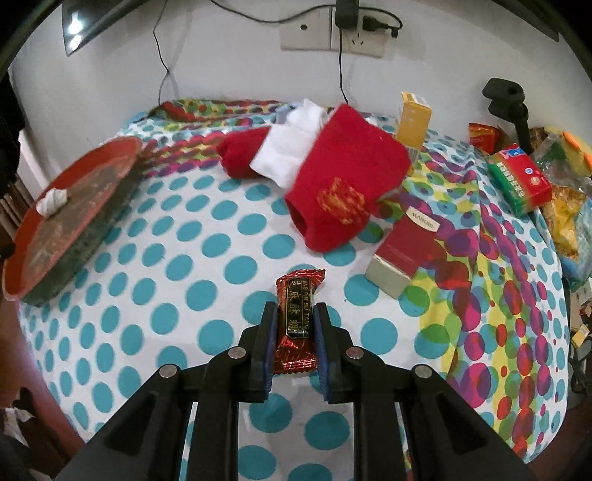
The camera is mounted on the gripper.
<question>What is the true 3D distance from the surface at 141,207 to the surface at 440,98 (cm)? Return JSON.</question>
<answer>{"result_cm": 48}</answer>
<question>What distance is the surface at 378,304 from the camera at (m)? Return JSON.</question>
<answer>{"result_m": 0.14}</answer>
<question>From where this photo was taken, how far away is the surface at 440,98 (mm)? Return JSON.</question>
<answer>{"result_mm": 270}</answer>
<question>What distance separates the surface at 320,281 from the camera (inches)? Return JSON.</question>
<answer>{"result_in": 6}</answer>
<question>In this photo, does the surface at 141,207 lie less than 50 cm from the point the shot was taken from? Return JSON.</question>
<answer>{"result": true}</answer>
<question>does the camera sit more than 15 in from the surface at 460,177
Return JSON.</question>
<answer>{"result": false}</answer>
